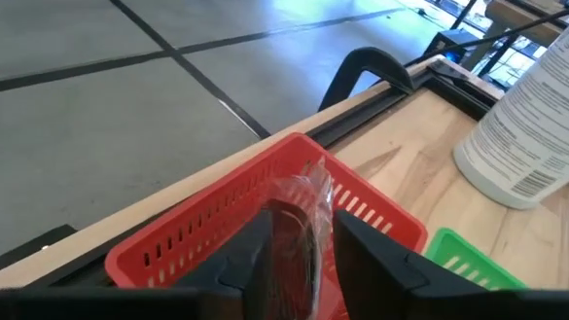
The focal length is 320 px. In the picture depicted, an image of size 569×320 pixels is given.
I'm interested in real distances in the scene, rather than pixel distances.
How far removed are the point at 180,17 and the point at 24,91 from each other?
3.977 feet

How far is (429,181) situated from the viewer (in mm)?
339

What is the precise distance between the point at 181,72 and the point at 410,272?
192.6cm

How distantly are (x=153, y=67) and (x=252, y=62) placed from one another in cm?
64.4

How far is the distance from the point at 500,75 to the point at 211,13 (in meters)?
2.382

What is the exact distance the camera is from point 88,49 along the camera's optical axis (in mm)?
1707

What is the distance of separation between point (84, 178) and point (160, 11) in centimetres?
156.8

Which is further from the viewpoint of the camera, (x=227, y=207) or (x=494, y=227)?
(x=494, y=227)

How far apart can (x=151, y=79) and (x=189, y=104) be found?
0.273m

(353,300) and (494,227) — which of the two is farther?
(494,227)

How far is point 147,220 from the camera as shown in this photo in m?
0.203

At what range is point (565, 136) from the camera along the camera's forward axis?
29.0 centimetres

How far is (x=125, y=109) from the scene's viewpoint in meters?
1.476

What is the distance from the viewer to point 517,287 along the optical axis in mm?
200

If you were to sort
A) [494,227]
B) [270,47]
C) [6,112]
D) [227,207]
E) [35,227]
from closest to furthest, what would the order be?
[227,207], [494,227], [35,227], [6,112], [270,47]

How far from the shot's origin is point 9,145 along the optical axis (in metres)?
1.170

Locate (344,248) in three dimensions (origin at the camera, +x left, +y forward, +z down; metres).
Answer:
(-0.017, 0.091, 0.026)

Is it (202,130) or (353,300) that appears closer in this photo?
(353,300)

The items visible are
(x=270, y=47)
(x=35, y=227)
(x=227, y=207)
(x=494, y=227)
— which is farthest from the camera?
(x=270, y=47)

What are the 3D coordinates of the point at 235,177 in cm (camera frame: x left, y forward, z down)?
(2.9, 18.8, 1.0)

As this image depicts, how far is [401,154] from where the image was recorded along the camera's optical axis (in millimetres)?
358

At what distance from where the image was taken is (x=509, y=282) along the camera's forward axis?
19.6 centimetres

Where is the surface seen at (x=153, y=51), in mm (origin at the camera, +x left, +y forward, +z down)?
(786, 1872, -652)
